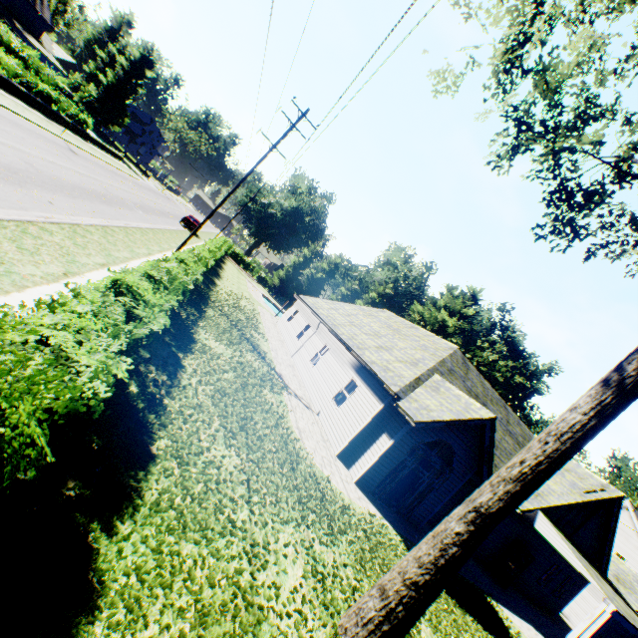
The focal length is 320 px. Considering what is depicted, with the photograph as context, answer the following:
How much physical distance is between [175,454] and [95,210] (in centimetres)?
1395

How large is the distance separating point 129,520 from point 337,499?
652 centimetres

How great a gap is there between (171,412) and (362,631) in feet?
16.9

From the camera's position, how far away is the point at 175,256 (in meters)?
10.7

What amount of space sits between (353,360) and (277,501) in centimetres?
997

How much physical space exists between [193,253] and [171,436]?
10.6 metres

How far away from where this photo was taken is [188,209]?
246ft

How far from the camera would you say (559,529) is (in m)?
16.7

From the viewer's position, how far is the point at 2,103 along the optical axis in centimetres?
1736

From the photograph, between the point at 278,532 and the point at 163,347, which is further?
the point at 163,347

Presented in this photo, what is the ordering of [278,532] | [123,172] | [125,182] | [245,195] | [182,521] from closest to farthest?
1. [182,521]
2. [278,532]
3. [125,182]
4. [123,172]
5. [245,195]

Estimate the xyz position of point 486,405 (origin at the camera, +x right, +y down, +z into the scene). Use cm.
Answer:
(972, 499, 1847)

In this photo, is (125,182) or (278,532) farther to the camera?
(125,182)

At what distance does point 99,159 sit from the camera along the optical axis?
94.7ft

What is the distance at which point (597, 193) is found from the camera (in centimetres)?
675

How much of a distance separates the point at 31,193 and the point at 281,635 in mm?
13863

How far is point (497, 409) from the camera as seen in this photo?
63.9 feet

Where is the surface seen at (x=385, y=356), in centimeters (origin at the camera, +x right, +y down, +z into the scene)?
(336, 190, 1619)

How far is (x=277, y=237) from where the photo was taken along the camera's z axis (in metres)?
68.3

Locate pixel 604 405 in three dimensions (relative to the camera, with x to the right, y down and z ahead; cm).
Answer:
(443, 134, 495)

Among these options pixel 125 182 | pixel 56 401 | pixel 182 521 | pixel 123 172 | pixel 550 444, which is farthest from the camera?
pixel 123 172

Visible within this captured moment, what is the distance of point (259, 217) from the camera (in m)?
69.9

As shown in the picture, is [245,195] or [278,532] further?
[245,195]
